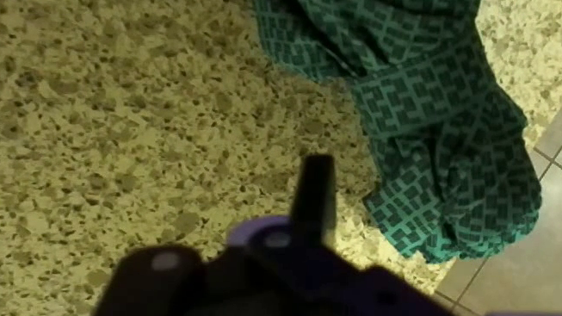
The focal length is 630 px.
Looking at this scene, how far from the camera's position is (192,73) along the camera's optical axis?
0.27 m

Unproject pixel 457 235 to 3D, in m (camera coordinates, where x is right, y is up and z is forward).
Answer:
(0.067, -0.030, 0.234)

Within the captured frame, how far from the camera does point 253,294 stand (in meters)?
0.12

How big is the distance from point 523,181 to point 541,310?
1.21 metres

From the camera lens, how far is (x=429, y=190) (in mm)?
219

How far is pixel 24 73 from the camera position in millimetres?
262

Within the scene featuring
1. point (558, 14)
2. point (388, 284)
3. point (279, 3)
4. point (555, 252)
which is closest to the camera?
point (388, 284)

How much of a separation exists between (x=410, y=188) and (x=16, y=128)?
15.5 centimetres

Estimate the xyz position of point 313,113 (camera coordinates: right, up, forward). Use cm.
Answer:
(1.4, 1.9, 27.4)

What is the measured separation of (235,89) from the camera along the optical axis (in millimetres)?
269

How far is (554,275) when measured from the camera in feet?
4.20

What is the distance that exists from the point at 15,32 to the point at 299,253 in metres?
0.19

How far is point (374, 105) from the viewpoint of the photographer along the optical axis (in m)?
0.23

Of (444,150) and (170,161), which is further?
(170,161)

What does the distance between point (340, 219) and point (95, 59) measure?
0.398ft

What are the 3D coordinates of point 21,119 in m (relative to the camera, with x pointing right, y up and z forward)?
(-0.099, 0.016, 0.267)

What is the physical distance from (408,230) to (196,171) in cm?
9.5

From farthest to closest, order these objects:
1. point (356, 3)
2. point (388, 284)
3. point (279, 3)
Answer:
1. point (279, 3)
2. point (356, 3)
3. point (388, 284)

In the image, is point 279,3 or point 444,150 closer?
point 444,150

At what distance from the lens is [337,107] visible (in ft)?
0.90

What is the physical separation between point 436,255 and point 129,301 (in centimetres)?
16.4

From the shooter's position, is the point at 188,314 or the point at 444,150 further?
the point at 444,150

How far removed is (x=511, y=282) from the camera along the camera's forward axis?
1277mm
